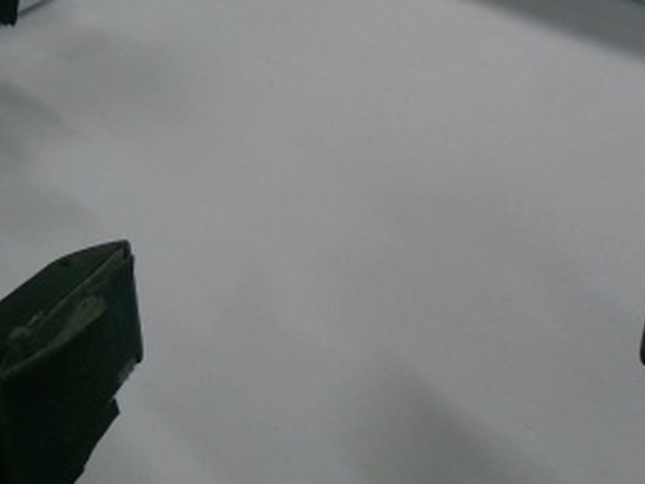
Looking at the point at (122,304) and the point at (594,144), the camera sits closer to the point at (122,304).
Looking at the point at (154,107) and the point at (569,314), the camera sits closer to the point at (569,314).
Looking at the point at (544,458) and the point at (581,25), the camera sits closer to the point at (544,458).
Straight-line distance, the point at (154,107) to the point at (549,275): 7.0 inches.
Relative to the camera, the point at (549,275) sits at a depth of 6.5 inches.
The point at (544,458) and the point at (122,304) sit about 4.3 inches from each other.
